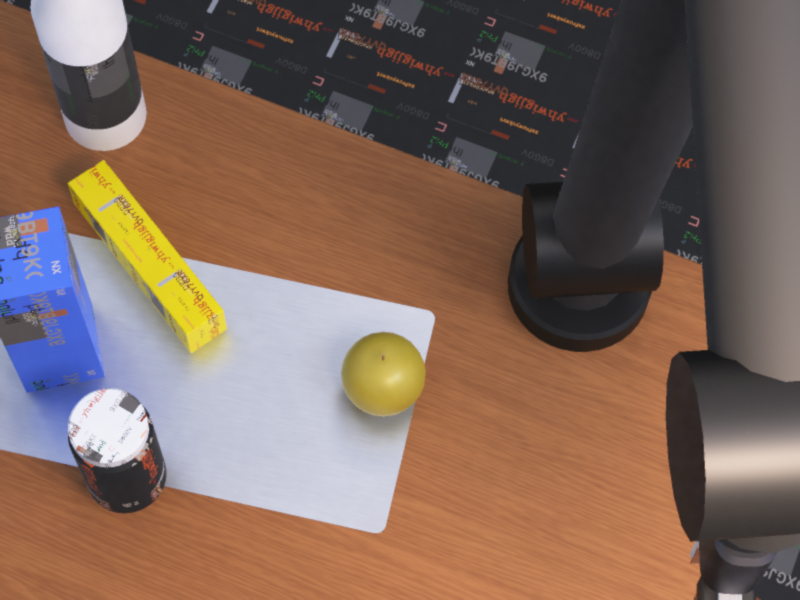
By my estimate, pixel column 673, row 246 is 2.5m from the camera.
Taking depth into account, the jar at column 117, row 450 and pixel column 713, row 198 are 0.7m apart.
From the box at column 45, row 303 to pixel column 680, row 51 it is 0.6m.
The distance between the lens and the jar at column 117, row 450 is 1.4m.
Between pixel column 680, row 51 and pixel column 104, row 494, the greater distance from the camera belongs to pixel column 104, row 494.
As the crow flies, pixel column 104, row 494 to pixel column 673, row 246 is 1.2m.
The distance from the camera to the box at column 45, row 303 is 1.4m.
